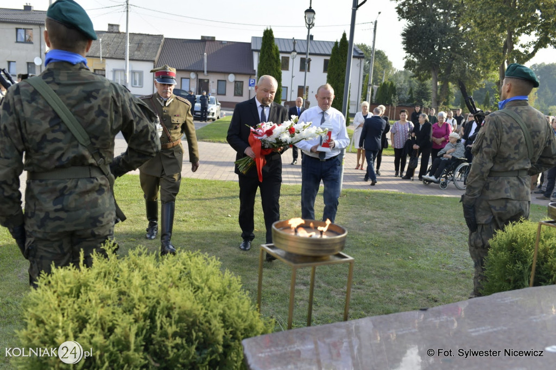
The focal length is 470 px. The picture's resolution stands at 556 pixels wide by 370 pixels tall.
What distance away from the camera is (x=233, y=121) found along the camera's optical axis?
6.26m

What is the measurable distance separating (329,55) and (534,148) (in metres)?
55.5

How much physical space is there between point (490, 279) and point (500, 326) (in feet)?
6.73

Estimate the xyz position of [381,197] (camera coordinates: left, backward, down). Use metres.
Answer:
(-2.41, -11.05, 0.30)

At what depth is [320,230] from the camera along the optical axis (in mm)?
2814

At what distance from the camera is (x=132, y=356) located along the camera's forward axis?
1.96 m

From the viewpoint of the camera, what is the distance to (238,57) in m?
58.4

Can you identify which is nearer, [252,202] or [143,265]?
[143,265]

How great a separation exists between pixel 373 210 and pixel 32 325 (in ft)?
27.0

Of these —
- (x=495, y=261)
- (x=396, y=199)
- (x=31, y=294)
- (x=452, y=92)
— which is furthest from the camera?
(x=452, y=92)

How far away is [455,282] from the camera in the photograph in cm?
582

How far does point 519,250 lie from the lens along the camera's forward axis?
433 cm

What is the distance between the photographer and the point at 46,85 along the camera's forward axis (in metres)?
2.77

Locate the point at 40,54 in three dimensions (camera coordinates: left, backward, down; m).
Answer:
(26.37, -52.59, -14.50)

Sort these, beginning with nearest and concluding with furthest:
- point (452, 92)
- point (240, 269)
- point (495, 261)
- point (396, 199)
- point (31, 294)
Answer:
point (31, 294)
point (495, 261)
point (240, 269)
point (396, 199)
point (452, 92)

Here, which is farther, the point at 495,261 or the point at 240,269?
the point at 240,269

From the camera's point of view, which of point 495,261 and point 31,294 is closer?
point 31,294

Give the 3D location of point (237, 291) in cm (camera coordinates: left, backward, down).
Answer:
(21, -248, 56)

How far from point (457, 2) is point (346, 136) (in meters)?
45.8

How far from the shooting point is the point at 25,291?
470 centimetres

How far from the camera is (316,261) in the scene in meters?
2.62

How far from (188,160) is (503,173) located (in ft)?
37.7

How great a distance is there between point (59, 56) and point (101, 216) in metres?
1.01
